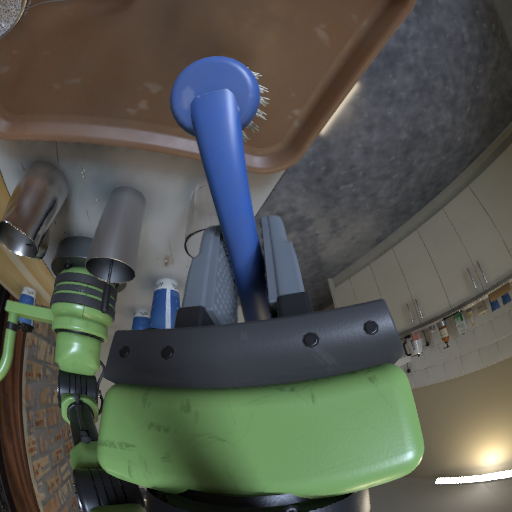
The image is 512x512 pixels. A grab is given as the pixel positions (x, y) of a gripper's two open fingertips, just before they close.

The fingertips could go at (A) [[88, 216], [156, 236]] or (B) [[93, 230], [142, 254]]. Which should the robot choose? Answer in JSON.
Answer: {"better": "B", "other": "misses"}

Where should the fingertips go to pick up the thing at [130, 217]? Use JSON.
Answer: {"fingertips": [[85, 232], [148, 250]]}

